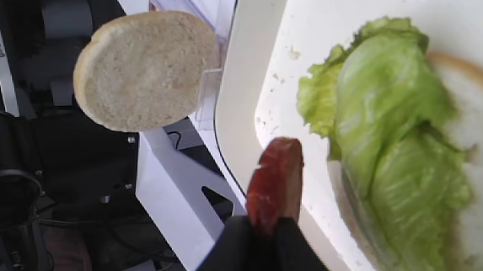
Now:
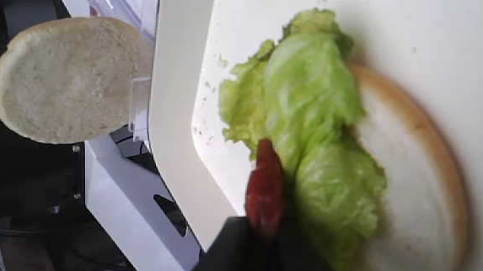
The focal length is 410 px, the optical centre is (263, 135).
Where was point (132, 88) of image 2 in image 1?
[203, 79]
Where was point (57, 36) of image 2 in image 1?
[137, 29]
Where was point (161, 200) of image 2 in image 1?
[208, 192]
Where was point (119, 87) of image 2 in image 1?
[186, 79]
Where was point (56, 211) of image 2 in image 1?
[106, 201]
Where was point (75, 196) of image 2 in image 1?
[126, 186]
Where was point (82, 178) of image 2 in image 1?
[134, 169]
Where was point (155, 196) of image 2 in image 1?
[203, 188]
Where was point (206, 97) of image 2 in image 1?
[274, 88]
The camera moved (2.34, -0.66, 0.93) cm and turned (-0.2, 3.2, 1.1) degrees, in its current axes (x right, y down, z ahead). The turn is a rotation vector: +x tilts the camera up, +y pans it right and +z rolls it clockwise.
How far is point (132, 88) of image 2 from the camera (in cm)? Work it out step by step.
In image 1: (203, 79)
Lens distortion: small
With the camera's turn undone = (203, 79) rotated by (0.2, -3.2, -1.1) degrees = (178, 78)
Disparity in x = 178 - 132 = 46 px
Pixels from centre = 178 - 263 = -85 px
Depth = (focal length * move right - pixels from centre * move ahead) / disparity = (410 * 2.34 - (-85) * 0.93) / 46 = (959.4 - (-79.05)) / 46 = 1038.45 / 46 = 22.6 cm
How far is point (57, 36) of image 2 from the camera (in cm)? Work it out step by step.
In image 1: (137, 29)
Lens distortion: small
With the camera's turn undone = (137, 29) rotated by (0.2, -3.2, -1.1) degrees = (109, 28)
Disparity in x = 109 - 57 = 52 px
Pixels from centre = 109 - 263 = -154 px
Depth = (focal length * move right - pixels from centre * move ahead) / disparity = (410 * 2.34 - (-154) * 0.93) / 52 = (959.4 - (-143.22)) / 52 = 1102.62 / 52 = 21.2 cm
